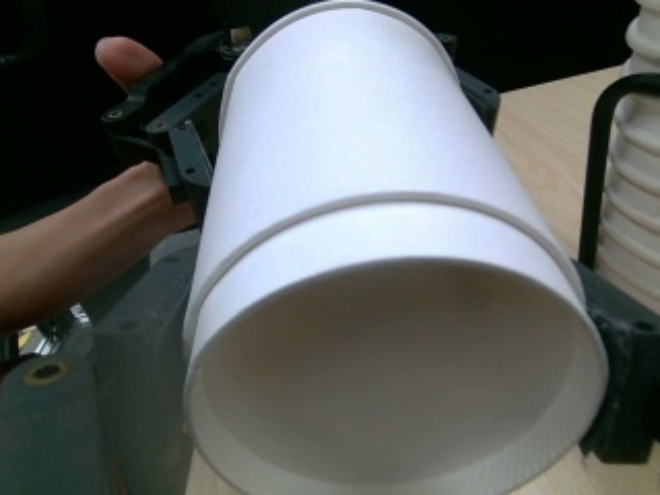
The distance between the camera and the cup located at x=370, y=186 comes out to 6 cm.
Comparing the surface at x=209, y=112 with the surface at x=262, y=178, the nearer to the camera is the surface at x=262, y=178.
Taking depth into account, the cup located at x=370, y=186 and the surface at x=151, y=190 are 28 cm apart.
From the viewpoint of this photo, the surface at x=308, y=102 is 8 cm away.
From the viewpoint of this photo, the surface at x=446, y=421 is 8 cm away.
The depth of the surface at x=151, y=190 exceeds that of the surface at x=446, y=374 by 23 cm.
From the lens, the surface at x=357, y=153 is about 6 cm away.
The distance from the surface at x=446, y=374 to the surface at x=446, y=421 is 1 cm.
